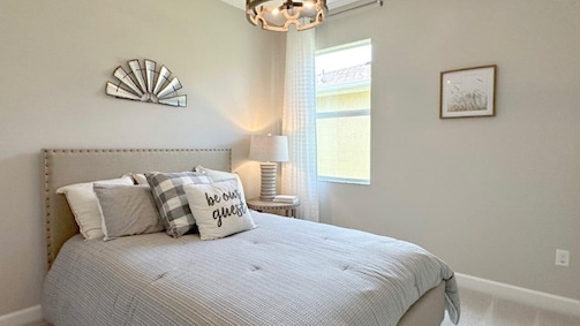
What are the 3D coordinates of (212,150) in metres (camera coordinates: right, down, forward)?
(-0.75, -0.13, 3.12)

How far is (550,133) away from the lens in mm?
2031

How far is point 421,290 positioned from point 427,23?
2.18 metres

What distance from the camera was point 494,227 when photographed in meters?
2.32

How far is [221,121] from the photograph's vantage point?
325cm

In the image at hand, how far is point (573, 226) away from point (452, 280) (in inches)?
40.1

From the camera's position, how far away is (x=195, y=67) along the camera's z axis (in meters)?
2.98

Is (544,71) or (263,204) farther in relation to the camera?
(263,204)

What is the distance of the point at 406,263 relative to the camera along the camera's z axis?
1.54m

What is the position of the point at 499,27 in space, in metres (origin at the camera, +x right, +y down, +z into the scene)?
(1.59, -1.03, 2.20)

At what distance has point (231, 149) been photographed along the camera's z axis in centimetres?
334

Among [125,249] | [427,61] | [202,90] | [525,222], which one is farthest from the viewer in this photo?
[202,90]

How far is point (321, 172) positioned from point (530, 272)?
207cm

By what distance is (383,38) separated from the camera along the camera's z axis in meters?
2.82

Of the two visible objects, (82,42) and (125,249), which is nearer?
(125,249)

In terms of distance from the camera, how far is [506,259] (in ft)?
7.44

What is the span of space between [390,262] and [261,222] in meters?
1.07

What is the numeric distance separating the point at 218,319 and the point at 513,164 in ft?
7.47

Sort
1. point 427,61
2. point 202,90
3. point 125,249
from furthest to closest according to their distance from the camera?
1. point 202,90
2. point 427,61
3. point 125,249

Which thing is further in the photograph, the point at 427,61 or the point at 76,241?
the point at 427,61

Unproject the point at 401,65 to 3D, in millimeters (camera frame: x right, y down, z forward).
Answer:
(1024, -895, 2726)

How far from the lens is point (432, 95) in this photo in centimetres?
256

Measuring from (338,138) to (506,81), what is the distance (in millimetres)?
1618
